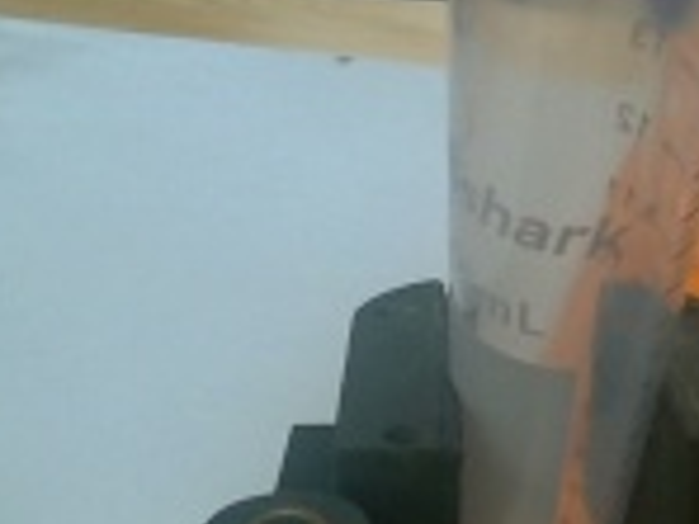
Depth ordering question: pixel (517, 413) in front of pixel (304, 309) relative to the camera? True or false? true
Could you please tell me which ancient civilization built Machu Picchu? Machu Picchu was built by the Inca civilization.
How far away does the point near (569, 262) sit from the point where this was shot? The point near (569, 262) sits 6.6 centimetres from the camera.
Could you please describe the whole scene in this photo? A see-through plastic tube with printed markings stands on the right, with something orange showing behind and through it. Dark mechanical-looking parts are at the bottom, in front of a plain pale bluish surface. A strip of light wood runs along the top, and the picture is rather blurry.
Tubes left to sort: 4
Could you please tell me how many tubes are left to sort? 4 tubes
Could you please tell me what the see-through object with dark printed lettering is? It is a clear plastic tube with volume markings.
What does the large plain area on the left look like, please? A pale bluish-white surface
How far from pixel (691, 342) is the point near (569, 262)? The point near (569, 262) and pixel (691, 342) sit about 2.8 centimetres from each other.
